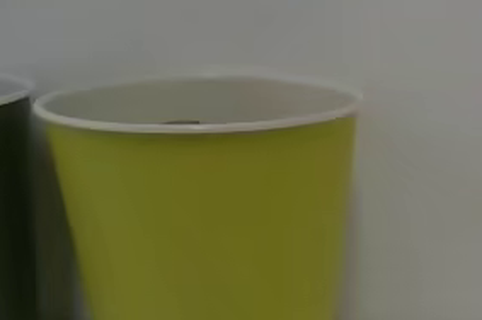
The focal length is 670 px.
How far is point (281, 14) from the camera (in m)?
0.486
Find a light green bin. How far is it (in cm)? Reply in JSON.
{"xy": [208, 278], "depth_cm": 37.6}
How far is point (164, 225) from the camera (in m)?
0.359
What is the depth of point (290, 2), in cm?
48.3
